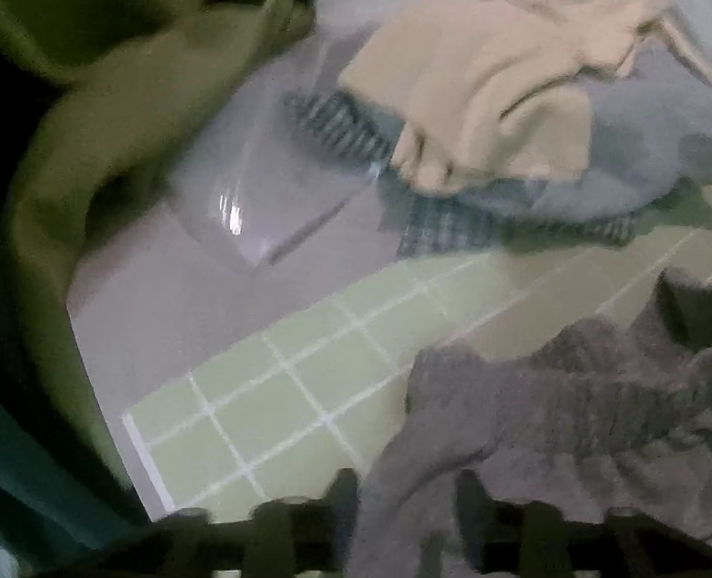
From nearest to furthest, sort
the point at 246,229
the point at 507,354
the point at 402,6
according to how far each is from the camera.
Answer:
the point at 507,354 < the point at 246,229 < the point at 402,6

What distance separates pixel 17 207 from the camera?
251 mm

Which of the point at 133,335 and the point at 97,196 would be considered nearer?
the point at 133,335

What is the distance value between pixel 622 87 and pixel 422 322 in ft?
0.794

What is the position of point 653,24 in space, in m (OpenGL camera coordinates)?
(0.259, 0.261, -0.333)

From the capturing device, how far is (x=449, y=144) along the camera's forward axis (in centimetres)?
29.0

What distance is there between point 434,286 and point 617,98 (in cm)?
19.9

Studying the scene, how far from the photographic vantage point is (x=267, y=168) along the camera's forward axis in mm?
319

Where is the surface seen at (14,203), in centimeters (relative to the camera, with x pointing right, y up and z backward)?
(-22.1, 6.5, -25.1)

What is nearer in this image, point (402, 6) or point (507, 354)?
point (507, 354)

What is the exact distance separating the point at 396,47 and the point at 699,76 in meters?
0.270

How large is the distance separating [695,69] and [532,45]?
186 mm

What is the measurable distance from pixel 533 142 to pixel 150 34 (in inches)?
12.55

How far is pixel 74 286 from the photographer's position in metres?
0.286

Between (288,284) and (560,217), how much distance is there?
0.597 ft

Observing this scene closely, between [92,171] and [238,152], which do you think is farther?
[238,152]

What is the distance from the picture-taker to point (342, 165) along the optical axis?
0.348 meters

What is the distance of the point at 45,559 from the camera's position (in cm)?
35.9

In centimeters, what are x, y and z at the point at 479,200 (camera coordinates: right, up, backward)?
(7.9, 6.0, -30.7)

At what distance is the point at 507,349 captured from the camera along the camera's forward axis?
10.22 inches

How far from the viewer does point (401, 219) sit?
0.328 m

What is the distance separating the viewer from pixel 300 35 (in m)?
0.419

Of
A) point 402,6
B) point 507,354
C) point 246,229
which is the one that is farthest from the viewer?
point 402,6
